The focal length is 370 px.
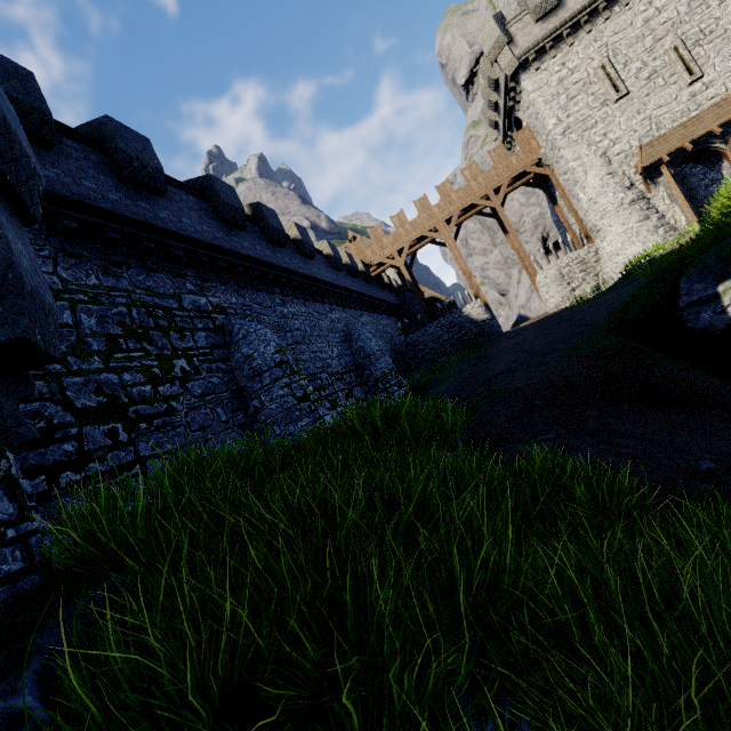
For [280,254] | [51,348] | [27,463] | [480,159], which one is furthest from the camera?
[480,159]

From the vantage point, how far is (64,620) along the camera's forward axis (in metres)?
2.66

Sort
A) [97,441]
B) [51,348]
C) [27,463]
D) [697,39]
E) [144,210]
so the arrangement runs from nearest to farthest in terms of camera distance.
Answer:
[51,348] < [27,463] < [97,441] < [144,210] < [697,39]

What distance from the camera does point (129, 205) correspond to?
993 cm

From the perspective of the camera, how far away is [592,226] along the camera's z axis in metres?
22.7

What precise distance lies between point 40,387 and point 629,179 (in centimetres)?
2762

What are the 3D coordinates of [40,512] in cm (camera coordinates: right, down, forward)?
(-513, 232, 577)

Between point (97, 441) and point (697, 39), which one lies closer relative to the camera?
point (97, 441)

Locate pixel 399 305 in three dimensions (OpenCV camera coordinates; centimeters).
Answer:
(339, -603, 3675)

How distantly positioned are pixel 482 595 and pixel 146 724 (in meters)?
1.98

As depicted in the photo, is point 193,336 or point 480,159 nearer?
point 193,336

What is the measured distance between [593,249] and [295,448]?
25.5 metres

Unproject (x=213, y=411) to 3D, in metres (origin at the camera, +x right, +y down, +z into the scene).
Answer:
(-4.09, 1.24, 9.81)

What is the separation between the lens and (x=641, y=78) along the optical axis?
20422 millimetres

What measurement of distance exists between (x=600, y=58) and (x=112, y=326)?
2830 centimetres

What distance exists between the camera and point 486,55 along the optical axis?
24562 millimetres

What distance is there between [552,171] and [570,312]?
12.6 m

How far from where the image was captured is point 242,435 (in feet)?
34.0

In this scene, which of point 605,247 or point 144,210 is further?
point 605,247

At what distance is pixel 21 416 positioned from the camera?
4.04 m

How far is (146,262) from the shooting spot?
999cm

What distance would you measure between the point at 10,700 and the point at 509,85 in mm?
31476

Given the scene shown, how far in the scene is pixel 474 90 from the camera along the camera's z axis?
66.7m
